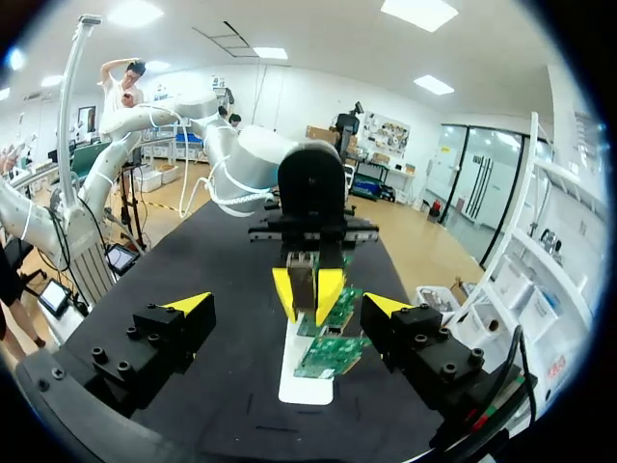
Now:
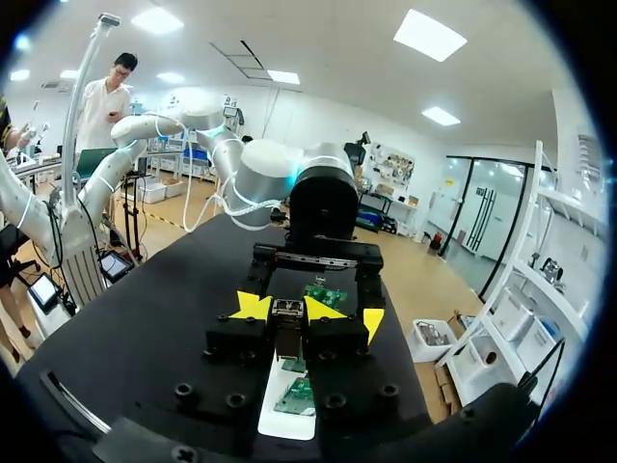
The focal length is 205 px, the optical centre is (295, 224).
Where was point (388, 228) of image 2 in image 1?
[386, 196]
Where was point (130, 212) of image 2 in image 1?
[130, 203]
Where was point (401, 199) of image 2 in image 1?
[398, 167]
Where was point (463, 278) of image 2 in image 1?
[463, 245]
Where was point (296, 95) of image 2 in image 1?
[285, 69]
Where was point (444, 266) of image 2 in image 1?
[444, 234]
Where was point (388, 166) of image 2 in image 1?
[382, 135]
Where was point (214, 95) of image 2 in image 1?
[200, 77]
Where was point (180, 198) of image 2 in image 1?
[177, 183]
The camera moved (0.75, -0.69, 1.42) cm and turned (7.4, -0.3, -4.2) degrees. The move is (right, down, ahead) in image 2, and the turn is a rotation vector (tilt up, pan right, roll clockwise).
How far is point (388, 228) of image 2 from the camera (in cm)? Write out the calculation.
Match in image 1: (386, 196)
Lens distortion: too large to triangulate
Depth: about 414.7 cm
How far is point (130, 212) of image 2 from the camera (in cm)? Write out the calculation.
Match in image 1: (130, 203)
Lens distortion: too large to triangulate
Depth: about 127.9 cm
